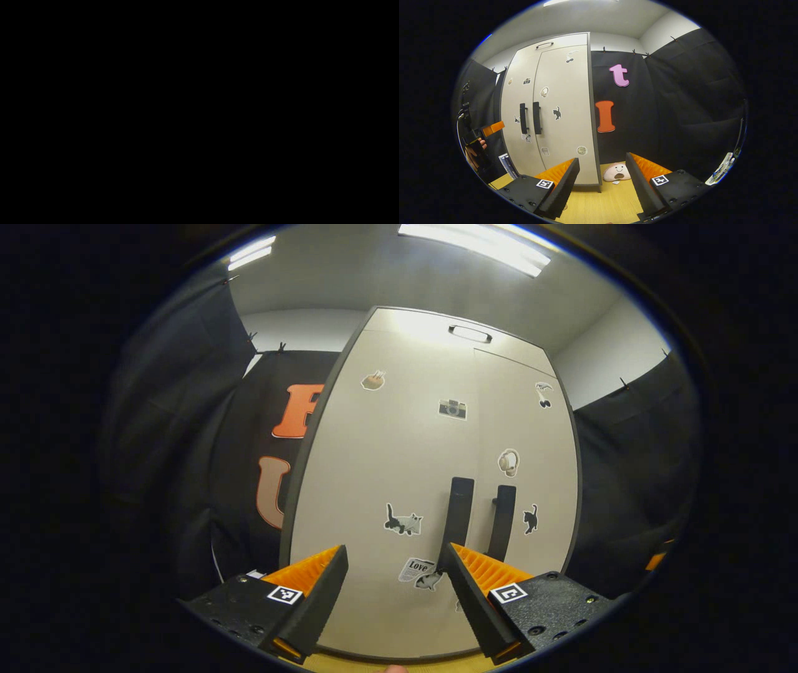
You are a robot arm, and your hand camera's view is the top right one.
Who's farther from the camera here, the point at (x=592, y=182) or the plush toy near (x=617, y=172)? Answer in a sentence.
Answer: The plush toy near (x=617, y=172) lies farther out.
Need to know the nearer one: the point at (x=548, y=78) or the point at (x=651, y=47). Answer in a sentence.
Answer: Pretty sure it's the point at (x=548, y=78).
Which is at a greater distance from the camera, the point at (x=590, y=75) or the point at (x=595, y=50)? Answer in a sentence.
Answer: The point at (x=595, y=50) is farther.
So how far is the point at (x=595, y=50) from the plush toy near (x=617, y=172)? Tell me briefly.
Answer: Approximately 142.8 cm.
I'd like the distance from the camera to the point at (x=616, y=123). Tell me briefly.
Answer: 93.1 cm or so.
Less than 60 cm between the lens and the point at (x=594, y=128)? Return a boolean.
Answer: true
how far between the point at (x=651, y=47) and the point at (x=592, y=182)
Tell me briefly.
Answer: 224.2 cm
